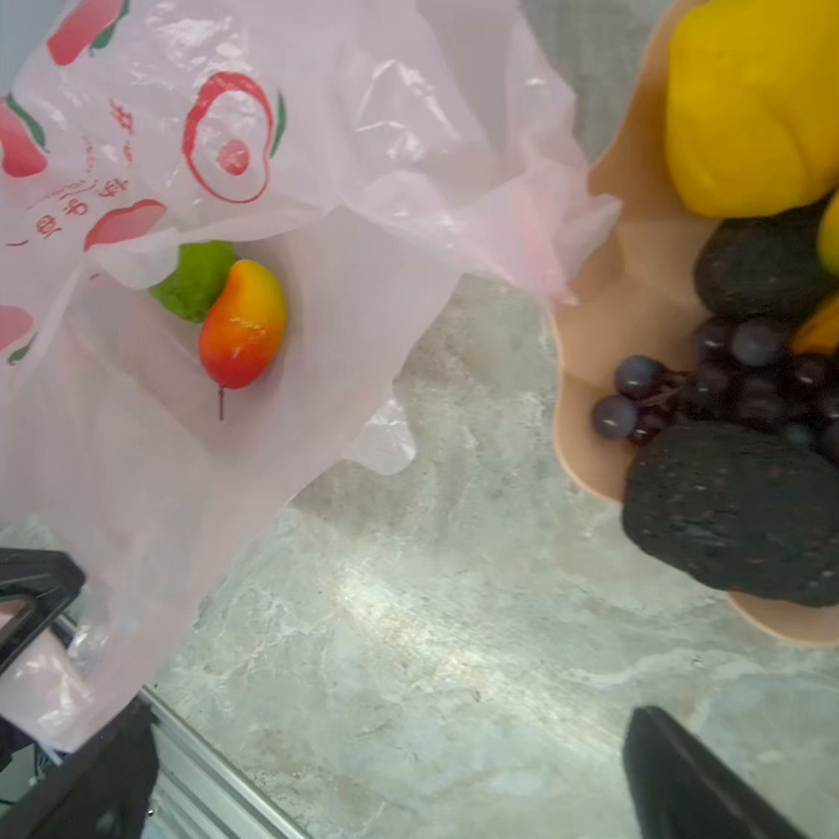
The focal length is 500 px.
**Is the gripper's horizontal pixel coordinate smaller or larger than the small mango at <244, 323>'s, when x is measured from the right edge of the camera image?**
smaller

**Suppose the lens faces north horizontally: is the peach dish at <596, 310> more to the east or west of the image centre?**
east

